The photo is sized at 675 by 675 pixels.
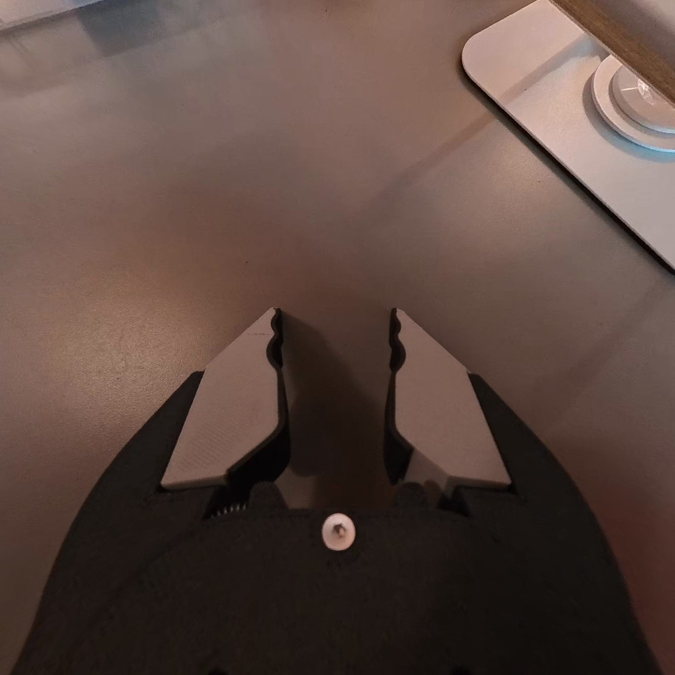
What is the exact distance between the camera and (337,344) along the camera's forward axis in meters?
0.151

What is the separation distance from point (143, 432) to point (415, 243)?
0.156 meters

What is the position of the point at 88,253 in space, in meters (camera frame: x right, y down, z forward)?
(-0.139, -0.047, 0.159)

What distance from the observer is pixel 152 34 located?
0.198m

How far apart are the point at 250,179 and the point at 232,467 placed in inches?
6.66

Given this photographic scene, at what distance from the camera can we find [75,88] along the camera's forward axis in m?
0.185

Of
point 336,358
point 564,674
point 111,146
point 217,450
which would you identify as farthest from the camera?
point 111,146

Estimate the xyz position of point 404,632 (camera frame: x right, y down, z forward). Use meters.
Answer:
(0.009, 0.041, 0.039)

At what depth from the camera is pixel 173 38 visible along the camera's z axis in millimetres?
198

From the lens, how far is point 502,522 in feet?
0.180

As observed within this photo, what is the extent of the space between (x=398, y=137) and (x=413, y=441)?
0.193 m

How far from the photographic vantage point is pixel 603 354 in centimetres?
15.3

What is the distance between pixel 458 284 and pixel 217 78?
8.26 inches

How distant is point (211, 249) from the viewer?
162 mm

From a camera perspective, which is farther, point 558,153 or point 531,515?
point 558,153

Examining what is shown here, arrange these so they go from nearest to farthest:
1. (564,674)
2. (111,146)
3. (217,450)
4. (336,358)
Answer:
(564,674) < (217,450) < (336,358) < (111,146)

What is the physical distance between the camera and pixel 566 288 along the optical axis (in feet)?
0.530

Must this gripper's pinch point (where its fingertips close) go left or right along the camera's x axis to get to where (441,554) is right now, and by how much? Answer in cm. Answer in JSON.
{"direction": "right", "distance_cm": 1.8}

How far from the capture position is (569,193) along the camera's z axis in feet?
0.579

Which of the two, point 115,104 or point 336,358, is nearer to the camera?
point 336,358

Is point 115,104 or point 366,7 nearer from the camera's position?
point 115,104

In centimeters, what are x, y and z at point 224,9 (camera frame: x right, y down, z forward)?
(-8.2, -23.8, 20.6)

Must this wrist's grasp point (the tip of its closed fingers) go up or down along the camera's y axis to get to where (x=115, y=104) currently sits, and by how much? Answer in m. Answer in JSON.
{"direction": "up", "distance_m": 0.137}

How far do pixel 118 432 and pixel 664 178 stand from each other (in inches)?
13.56

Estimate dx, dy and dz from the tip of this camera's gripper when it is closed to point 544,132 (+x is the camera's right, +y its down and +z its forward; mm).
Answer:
(133, -118, 30)

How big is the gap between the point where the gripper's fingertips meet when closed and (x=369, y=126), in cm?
13.0

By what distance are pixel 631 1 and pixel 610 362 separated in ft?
0.477
